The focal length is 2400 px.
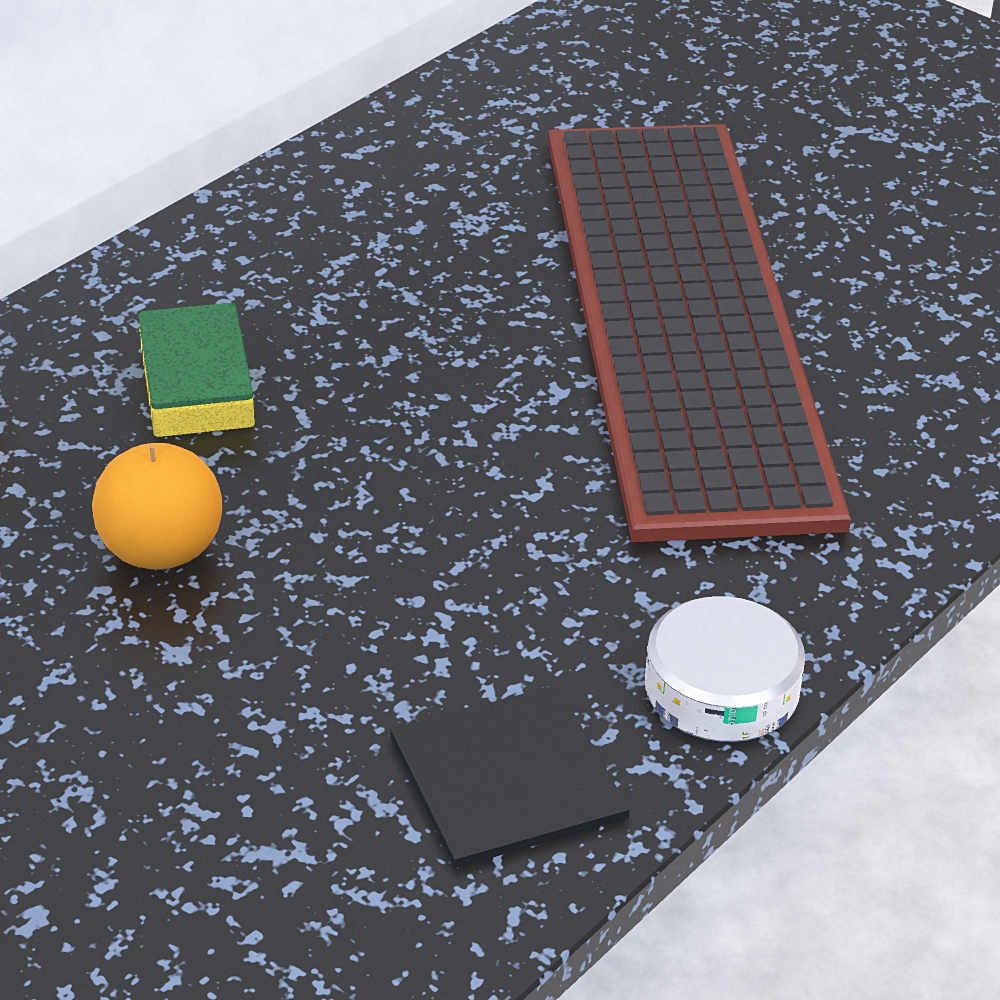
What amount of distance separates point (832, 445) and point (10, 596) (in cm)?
50.6

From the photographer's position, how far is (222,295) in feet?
5.204

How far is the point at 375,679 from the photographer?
4.331ft

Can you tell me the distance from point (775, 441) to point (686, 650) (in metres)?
0.213

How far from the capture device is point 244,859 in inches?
48.05

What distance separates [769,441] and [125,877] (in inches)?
19.18

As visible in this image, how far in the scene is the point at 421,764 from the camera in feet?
4.146

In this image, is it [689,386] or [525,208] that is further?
[525,208]

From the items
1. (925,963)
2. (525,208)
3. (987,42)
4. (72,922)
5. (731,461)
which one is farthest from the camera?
(925,963)

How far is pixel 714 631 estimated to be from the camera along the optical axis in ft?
4.282

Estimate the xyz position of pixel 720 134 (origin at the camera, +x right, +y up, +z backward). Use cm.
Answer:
(15.9, 26.3, -172.6)

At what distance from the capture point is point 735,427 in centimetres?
147.1

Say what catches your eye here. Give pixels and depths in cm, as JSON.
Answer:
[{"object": "can", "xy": [724, 668], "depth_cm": 128.4}]

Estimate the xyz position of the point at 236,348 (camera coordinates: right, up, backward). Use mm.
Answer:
(-164, 94, -1496)

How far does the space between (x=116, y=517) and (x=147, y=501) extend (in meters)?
0.021

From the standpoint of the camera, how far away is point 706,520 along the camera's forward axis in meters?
1.406

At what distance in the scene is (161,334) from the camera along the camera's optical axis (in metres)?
1.505

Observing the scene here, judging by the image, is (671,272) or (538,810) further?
(671,272)
